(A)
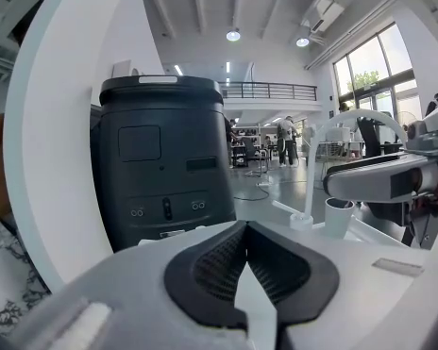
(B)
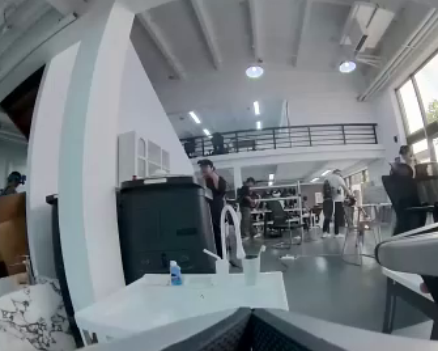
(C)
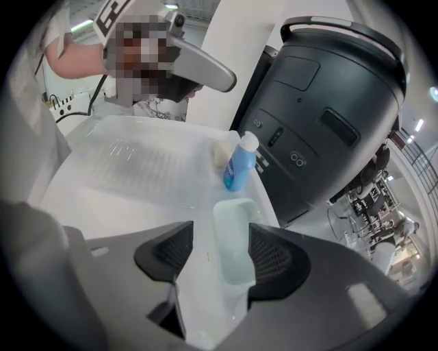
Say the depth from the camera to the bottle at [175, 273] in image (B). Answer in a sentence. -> Seen from the camera, the bottle at [175, 273] in image (B) lies at a depth of 83 cm.
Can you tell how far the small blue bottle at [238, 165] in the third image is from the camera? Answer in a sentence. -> Looking through the camera, the small blue bottle at [238, 165] in the third image is about 17 cm away.
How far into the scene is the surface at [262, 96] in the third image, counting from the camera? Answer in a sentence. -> The picture puts the surface at [262, 96] in the third image at a depth of 37 cm.
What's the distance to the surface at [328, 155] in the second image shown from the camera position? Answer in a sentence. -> The surface at [328, 155] in the second image shown lies at roughly 582 cm from the camera.
